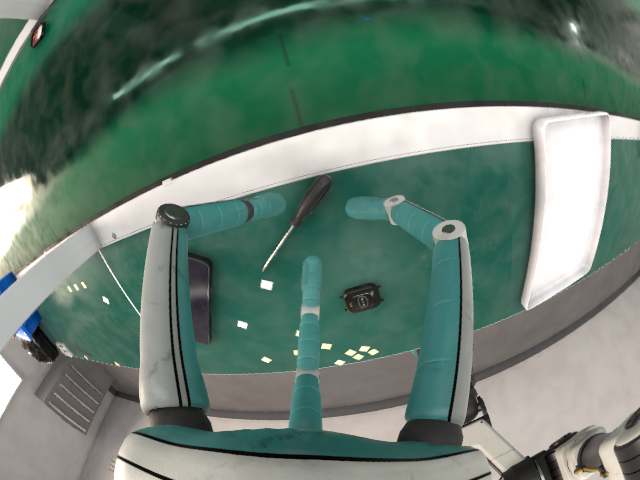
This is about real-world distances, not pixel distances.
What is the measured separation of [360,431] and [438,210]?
7.249ft

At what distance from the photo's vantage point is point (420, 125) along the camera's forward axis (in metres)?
0.200

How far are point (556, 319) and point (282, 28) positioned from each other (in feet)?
9.500

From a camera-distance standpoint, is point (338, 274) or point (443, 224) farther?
point (338, 274)

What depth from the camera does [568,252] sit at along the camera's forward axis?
10.44 inches

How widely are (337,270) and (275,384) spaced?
6.087ft

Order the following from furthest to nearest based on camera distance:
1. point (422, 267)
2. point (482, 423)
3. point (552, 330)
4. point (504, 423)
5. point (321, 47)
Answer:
point (552, 330), point (504, 423), point (482, 423), point (422, 267), point (321, 47)

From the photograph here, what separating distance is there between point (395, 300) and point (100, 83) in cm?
46.7

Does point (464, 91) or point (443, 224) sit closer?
point (443, 224)

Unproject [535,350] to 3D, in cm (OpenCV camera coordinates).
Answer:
(220.5, 113.1, 162.7)

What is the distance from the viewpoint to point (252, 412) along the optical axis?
1999 mm

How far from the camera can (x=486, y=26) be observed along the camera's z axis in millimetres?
144

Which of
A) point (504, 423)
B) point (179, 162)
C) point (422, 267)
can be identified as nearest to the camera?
point (179, 162)

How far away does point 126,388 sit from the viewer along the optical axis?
2153mm

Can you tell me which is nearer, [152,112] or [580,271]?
[152,112]

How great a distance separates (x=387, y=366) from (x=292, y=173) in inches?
69.44

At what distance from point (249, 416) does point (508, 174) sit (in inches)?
106.87

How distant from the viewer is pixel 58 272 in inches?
6.89

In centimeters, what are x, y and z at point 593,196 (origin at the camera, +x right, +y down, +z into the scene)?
(45.4, -7.2, 21.6)

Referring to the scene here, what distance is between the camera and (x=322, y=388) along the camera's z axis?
5.660ft

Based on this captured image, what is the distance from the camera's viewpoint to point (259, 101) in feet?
0.642

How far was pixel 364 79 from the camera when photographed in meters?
0.186

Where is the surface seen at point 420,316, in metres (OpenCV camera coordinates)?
(0.142, 0.108, 0.314)
